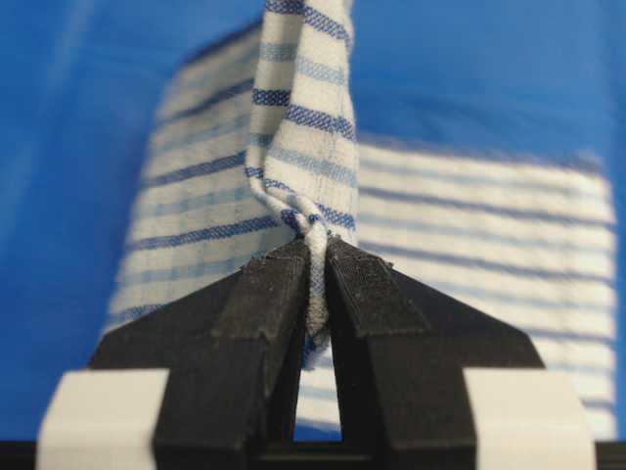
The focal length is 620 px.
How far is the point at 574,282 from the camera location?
26.6cm

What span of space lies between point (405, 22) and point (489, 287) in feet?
0.509

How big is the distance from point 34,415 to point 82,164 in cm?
11.8

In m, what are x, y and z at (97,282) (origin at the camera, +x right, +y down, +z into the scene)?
(-0.092, 0.023, 0.280)

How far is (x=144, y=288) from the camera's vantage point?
261 millimetres

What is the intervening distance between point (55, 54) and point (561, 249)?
0.271 metres

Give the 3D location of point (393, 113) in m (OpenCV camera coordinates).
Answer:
(0.046, -0.059, 0.313)

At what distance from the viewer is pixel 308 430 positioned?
0.252m

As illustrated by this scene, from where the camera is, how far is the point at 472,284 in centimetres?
26.9

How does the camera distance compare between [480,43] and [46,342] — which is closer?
[46,342]

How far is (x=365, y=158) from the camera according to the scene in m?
0.292

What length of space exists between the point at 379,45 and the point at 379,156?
0.241 feet

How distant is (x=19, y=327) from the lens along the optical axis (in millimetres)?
273

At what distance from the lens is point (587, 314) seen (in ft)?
0.863

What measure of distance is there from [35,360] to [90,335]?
0.025 metres

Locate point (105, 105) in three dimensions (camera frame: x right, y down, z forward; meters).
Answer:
(-0.100, -0.064, 0.316)

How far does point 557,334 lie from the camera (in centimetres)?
25.9

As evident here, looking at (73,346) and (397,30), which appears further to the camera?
(397,30)

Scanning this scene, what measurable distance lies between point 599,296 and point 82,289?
0.744ft

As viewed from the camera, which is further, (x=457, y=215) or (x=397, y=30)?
(x=397, y=30)

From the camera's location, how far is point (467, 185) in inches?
11.30
